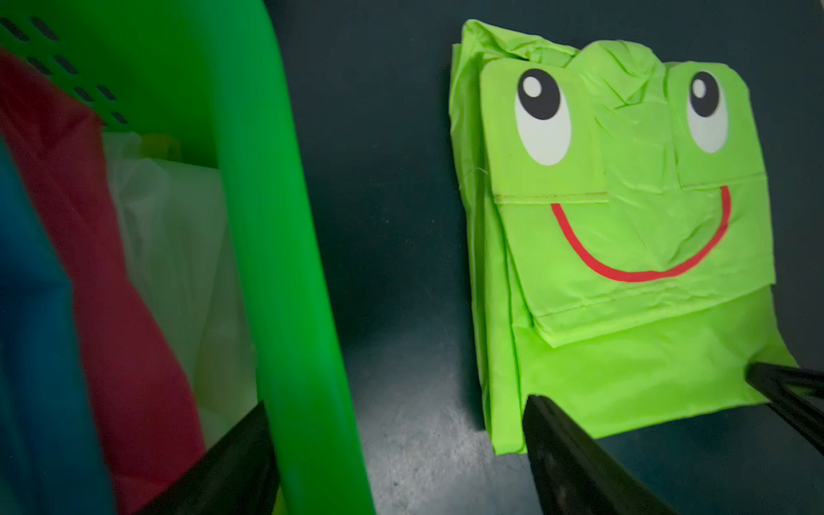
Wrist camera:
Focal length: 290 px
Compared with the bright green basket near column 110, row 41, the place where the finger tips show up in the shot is lower.
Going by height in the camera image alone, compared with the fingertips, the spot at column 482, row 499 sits lower.
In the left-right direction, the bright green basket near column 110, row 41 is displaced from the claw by 8.7 centimeters left.
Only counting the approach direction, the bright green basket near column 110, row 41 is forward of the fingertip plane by 3.8 centimeters.
